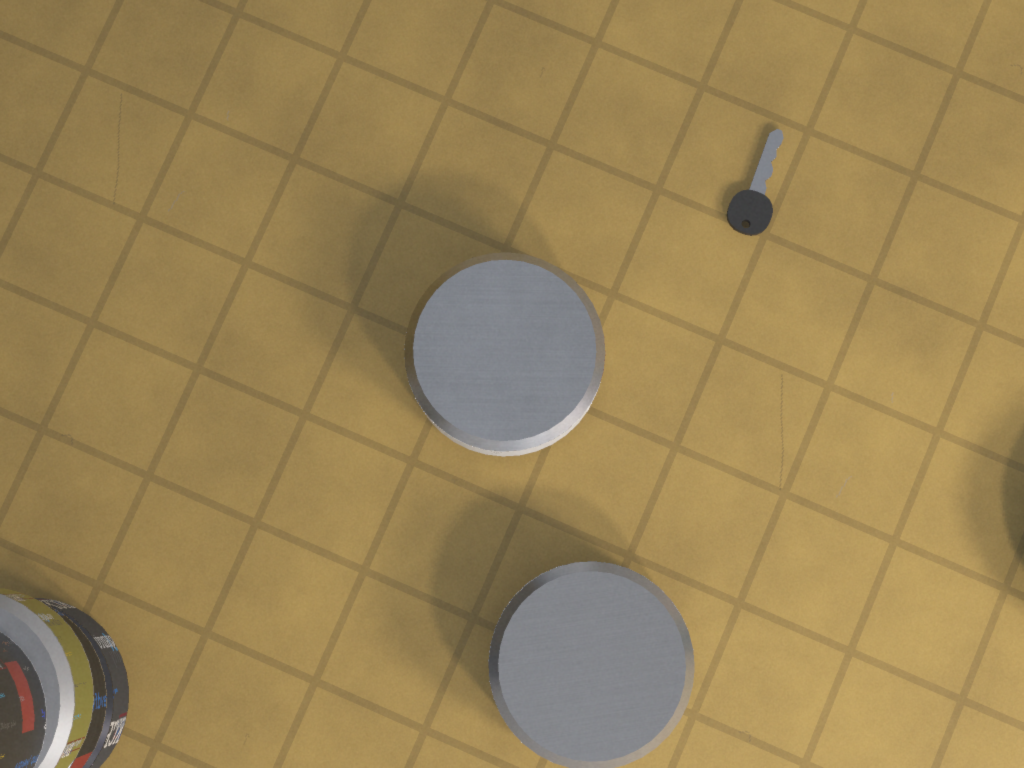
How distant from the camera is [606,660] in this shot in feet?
2.123

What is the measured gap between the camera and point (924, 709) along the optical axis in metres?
0.679

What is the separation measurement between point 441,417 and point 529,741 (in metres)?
0.138

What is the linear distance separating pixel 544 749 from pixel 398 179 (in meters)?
0.257

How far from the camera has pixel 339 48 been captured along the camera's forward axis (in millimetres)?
715

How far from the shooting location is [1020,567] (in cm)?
68.6

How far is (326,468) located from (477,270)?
11.1 centimetres

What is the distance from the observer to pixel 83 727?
59.7 centimetres

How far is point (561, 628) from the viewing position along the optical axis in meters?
0.649

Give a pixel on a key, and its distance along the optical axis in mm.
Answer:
[755, 197], 702 mm

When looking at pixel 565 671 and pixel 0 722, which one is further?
pixel 565 671

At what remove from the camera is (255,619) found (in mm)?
684

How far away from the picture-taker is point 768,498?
0.690 m

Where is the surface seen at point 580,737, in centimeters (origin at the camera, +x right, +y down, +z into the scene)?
(2.8, 14.4, 64.3)

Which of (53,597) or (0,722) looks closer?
(0,722)

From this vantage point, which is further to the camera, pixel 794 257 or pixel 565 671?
pixel 794 257

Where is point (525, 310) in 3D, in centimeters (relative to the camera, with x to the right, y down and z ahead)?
(0.6, -3.1, 66.5)

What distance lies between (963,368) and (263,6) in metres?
0.354
